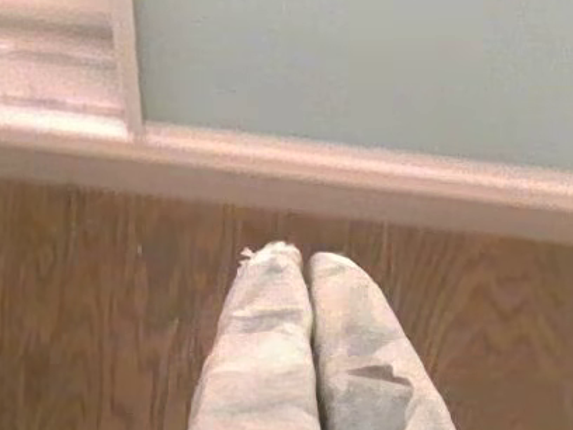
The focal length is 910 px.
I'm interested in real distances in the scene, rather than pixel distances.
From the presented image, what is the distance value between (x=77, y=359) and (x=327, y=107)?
255 millimetres

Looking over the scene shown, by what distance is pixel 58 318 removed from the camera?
0.66m

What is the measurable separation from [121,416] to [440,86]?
314 millimetres

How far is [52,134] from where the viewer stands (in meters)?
0.66

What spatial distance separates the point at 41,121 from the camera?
2.155 ft

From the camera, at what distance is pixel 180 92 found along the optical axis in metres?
0.60

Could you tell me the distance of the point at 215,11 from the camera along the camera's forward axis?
1.733 ft

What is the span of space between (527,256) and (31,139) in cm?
39.1

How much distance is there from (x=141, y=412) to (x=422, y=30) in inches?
12.71

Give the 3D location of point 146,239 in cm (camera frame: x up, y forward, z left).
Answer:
(-1.9, 69.6, 11.0)

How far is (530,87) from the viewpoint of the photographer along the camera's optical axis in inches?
22.66

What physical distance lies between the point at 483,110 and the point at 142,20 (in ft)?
0.73

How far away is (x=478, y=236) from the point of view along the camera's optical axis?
72.7 cm

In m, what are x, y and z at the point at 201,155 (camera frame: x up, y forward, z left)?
(0.042, 0.662, 0.064)

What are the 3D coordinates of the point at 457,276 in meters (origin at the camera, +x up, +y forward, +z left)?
(-0.049, 0.713, -0.130)

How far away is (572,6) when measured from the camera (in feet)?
1.67

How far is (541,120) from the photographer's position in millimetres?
606

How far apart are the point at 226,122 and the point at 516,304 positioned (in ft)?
0.87
